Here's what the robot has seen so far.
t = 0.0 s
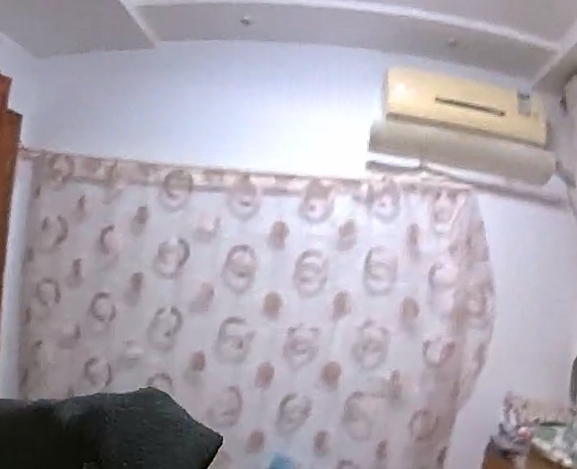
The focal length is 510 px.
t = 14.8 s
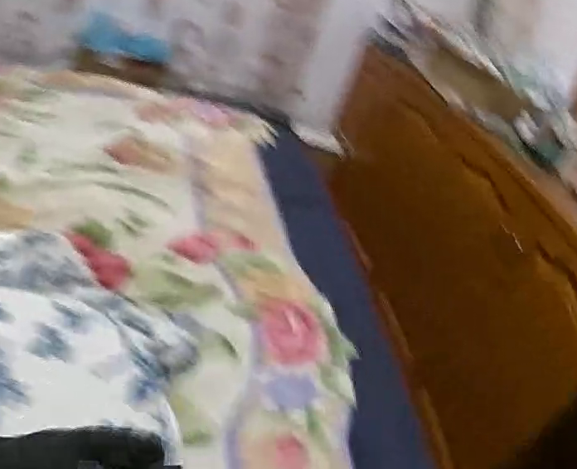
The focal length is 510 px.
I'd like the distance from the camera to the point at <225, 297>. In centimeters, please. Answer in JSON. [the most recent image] {"result_cm": 68}
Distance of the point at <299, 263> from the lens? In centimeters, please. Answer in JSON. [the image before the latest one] {"result_cm": 230}
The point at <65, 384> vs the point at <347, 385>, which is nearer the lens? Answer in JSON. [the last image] {"result": "point at <65, 384>"}
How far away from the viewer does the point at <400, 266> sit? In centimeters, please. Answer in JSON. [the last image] {"result_cm": 156}
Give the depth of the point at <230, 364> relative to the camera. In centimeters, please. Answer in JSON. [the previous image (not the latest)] {"result_cm": 226}
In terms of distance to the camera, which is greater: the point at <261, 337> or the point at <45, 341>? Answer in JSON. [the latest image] {"result": "point at <261, 337>"}
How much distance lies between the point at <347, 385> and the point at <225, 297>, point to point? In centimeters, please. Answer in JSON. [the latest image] {"result_cm": 20}
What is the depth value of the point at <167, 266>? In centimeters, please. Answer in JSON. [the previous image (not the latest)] {"result_cm": 232}
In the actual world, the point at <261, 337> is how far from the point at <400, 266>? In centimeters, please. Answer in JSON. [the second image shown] {"result_cm": 99}
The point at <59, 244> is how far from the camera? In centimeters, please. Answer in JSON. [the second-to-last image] {"result_cm": 234}
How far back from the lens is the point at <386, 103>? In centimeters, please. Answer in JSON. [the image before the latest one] {"result_cm": 221}
